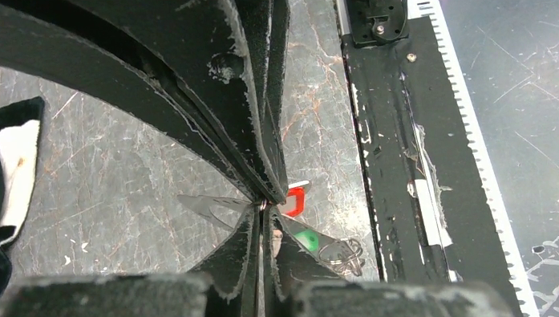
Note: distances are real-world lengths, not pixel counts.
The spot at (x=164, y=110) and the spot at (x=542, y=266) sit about fifteen inches from each other.
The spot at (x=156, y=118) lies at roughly four inches from the camera.
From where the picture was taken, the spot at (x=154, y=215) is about sixteen inches away.
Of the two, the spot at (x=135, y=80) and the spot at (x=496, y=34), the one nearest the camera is the spot at (x=135, y=80).
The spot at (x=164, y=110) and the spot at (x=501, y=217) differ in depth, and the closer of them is the spot at (x=164, y=110).
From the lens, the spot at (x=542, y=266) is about thirteen inches away.
